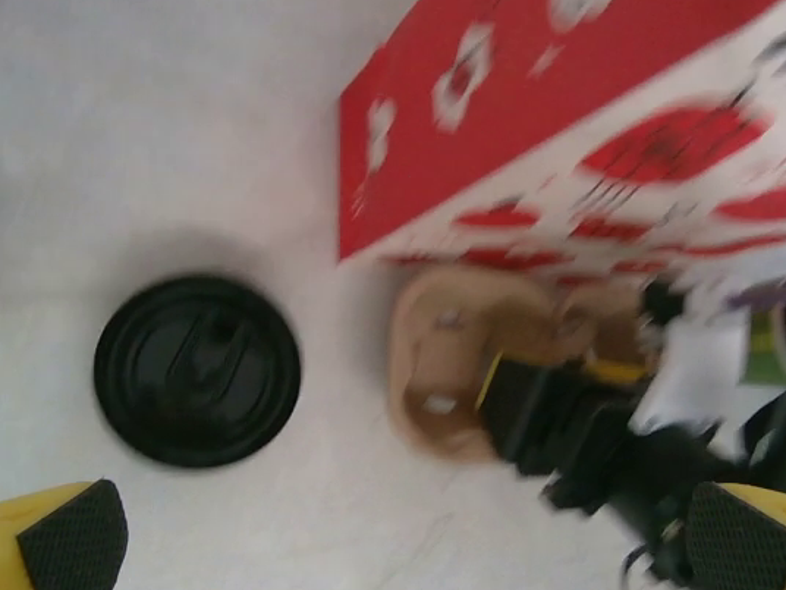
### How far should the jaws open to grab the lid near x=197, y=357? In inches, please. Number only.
3.4

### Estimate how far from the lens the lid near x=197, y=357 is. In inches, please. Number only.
10.7

